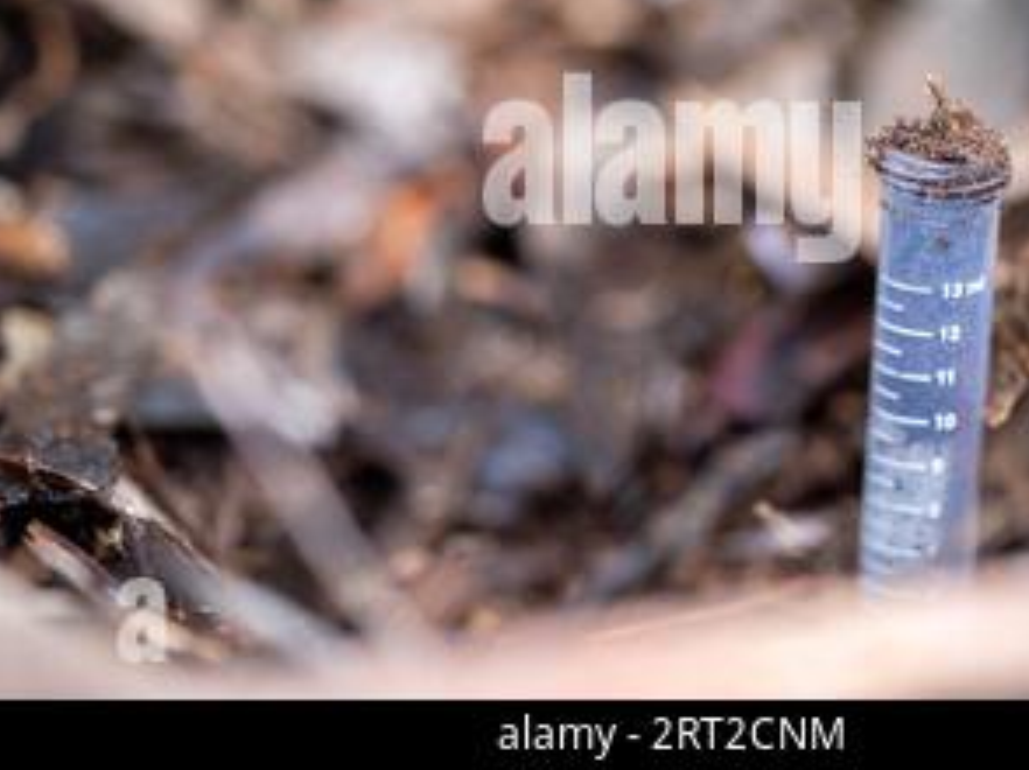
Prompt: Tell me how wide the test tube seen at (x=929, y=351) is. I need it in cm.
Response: about 1.6 cm

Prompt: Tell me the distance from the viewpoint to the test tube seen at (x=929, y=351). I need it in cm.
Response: about 42.7 cm

